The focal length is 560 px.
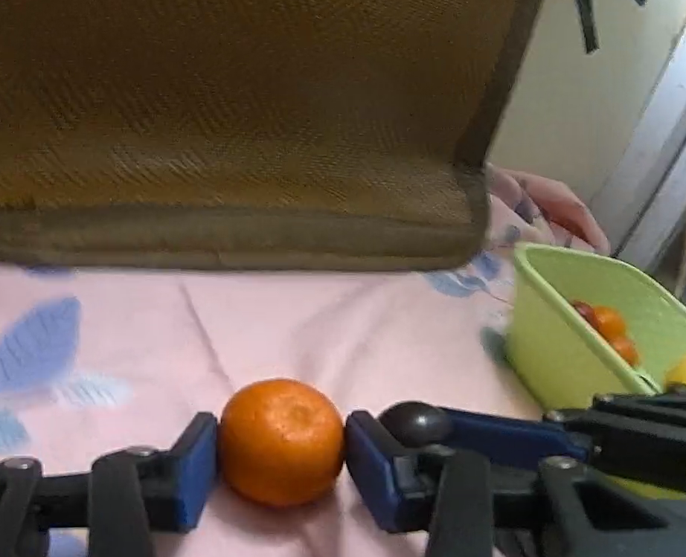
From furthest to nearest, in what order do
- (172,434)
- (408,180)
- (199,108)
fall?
(408,180), (199,108), (172,434)

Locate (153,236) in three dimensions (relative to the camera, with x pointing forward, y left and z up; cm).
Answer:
(24.3, 8.6, 1.9)

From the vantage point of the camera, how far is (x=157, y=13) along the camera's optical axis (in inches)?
9.33

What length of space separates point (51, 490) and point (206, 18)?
23.8 cm

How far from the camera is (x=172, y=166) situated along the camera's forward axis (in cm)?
27.8

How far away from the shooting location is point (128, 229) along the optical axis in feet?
0.783

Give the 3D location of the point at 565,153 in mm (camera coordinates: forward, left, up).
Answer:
(516, -225, 125)

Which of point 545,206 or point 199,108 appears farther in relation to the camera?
point 545,206

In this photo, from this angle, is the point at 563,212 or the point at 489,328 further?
the point at 563,212

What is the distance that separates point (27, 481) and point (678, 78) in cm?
66.0

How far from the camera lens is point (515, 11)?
13.44 inches

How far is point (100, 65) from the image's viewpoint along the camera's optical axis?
239 millimetres

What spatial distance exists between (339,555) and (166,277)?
5.27 inches

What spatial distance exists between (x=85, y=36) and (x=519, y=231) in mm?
334

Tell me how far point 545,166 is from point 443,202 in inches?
7.27

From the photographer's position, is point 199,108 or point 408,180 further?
point 408,180

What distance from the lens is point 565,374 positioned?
242 millimetres

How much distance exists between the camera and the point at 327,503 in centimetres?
16.1

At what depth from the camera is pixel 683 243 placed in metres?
0.563

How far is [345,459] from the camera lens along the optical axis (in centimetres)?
15.2

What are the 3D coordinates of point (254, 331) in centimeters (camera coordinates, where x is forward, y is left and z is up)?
(21.8, 3.5, -2.1)

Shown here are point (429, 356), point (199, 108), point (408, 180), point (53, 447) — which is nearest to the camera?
point (53, 447)

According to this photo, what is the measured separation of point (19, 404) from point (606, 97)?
555 mm
